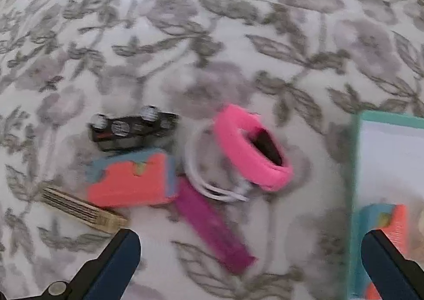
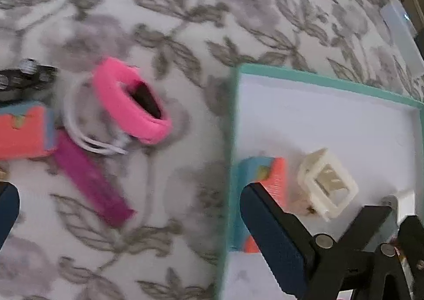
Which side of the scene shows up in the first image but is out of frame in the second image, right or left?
left
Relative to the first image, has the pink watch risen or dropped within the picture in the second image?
risen
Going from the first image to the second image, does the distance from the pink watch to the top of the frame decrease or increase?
decrease
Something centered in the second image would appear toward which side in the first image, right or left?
right
